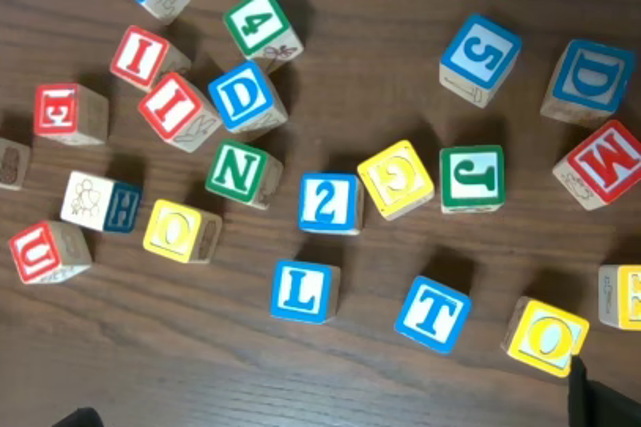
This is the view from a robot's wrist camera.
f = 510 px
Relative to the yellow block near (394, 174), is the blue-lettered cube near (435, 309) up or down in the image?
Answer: down
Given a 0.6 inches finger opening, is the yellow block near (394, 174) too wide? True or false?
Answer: true
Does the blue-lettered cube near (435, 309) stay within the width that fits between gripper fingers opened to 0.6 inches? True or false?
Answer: false
